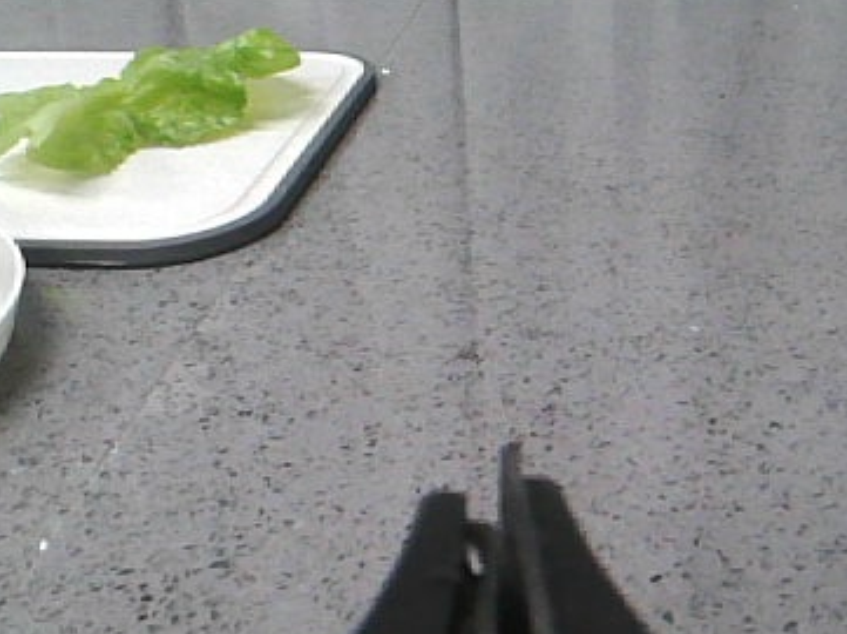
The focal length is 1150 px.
The off-center distance of the lettuce from the gripper centerline is 5.7 inches to the left.
Projected onto the approach axis, the distance from the fingertips to the lettuce comes to 14.9 inches.
